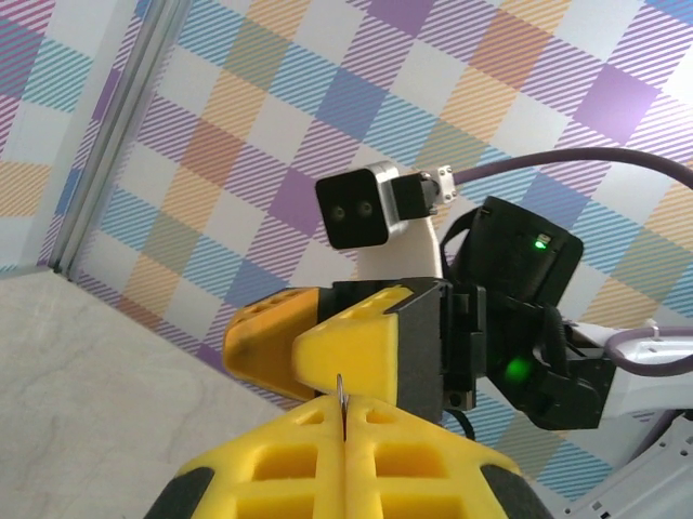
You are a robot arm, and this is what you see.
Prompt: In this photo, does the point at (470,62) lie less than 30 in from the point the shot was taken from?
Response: Yes

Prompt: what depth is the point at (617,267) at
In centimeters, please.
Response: Around 65.0 cm

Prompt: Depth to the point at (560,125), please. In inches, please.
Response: Around 25.0 in

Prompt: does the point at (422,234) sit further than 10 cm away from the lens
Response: Yes

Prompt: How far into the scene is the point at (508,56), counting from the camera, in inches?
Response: Around 24.9 in

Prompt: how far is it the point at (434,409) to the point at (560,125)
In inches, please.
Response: Around 23.9 in

